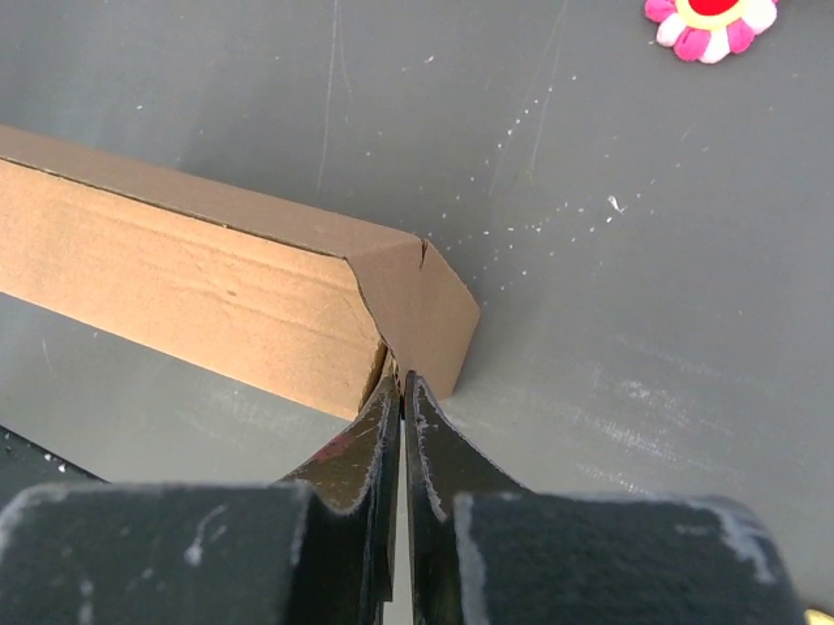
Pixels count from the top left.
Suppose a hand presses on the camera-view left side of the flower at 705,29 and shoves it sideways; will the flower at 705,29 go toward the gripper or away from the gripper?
Away from the gripper
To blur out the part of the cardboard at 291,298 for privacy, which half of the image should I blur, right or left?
Left
